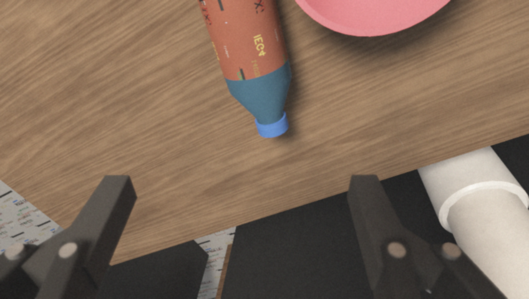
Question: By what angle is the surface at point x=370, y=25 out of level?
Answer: 72°

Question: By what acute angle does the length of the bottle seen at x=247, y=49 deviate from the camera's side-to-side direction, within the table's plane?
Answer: 75°

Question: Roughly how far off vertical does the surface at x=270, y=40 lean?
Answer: 42°

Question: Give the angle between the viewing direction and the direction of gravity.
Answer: 37°

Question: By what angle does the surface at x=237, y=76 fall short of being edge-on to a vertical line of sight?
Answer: 69°

